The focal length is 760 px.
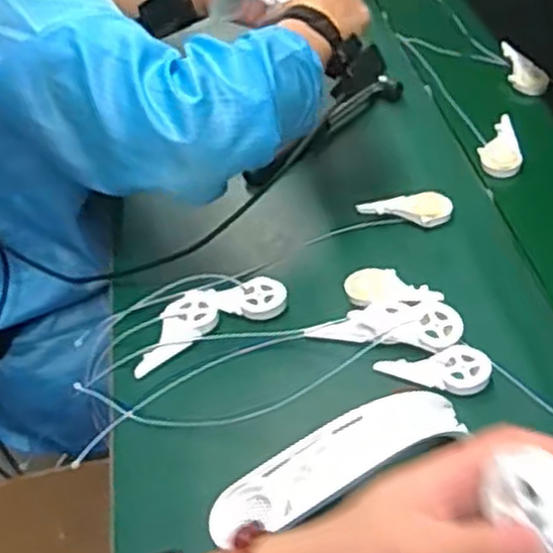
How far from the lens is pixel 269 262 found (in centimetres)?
74.7

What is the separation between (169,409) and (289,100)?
11.10 inches

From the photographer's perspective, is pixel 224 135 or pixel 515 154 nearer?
pixel 224 135

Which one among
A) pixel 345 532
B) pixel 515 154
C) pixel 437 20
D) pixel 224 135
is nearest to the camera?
pixel 345 532

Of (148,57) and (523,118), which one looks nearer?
(148,57)

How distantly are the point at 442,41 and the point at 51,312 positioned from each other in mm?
630

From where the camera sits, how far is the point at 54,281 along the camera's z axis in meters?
0.916

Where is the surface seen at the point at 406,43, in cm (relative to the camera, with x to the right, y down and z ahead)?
(18.5, -32.0, 109.8)

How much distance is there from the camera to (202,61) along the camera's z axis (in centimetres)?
66.2

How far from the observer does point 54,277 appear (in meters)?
0.916

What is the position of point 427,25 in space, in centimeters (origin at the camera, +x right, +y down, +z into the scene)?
(22.2, -35.9, 113.7)

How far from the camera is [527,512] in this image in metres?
0.295

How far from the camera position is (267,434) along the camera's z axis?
604 millimetres

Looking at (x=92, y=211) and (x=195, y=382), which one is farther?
(x=92, y=211)

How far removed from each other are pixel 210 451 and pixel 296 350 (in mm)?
115

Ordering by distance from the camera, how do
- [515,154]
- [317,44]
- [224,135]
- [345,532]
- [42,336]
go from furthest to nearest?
[42,336]
[515,154]
[317,44]
[224,135]
[345,532]

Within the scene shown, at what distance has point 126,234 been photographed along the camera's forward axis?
0.856 m

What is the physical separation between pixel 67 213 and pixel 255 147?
284 millimetres

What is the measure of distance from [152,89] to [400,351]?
0.939ft

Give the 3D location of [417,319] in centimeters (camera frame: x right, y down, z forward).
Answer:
(12.0, 3.6, 64.0)

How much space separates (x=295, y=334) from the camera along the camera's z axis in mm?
664

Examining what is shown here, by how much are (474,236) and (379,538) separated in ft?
1.523

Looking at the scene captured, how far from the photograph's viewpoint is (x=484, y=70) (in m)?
1.027
